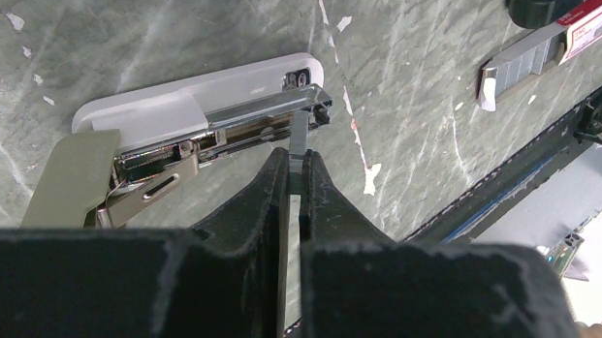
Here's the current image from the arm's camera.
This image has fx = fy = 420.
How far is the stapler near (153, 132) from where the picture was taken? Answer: Approximately 5.8 inches.
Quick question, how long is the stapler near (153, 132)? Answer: Approximately 4.7 inches.
